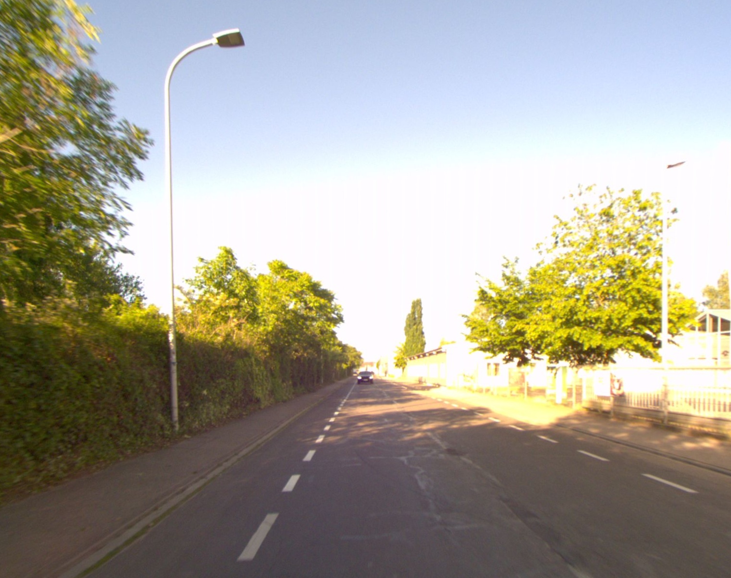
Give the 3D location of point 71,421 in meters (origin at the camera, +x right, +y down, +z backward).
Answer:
(-4.30, 1.93, -6.14)

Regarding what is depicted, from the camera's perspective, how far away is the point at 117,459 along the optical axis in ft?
23.0

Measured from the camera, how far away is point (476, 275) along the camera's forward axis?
864 inches

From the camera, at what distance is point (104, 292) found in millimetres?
52782

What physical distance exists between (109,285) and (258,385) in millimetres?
38381

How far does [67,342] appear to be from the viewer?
712 centimetres

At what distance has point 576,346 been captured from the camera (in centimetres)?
1590

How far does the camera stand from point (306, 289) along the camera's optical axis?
86.5 feet

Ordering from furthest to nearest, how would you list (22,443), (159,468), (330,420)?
1. (330,420)
2. (159,468)
3. (22,443)

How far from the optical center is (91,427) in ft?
21.9

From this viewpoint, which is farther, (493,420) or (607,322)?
(607,322)

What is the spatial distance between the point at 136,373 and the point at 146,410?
76 cm

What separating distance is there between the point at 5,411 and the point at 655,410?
14064 mm

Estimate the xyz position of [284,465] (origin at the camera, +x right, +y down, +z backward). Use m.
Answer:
(-1.47, 3.13, -7.38)

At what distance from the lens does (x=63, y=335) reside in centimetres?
670

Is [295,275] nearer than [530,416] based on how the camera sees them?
No

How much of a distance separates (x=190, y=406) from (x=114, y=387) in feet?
10.9

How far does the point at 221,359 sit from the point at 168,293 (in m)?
3.62

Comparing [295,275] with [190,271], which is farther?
[295,275]

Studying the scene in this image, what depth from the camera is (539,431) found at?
9.89 metres

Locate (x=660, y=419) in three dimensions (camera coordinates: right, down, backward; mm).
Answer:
(7693, 3400, -11061)

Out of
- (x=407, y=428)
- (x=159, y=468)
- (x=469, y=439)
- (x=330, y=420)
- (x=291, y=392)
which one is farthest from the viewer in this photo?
(x=291, y=392)

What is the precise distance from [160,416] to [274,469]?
11.5 feet
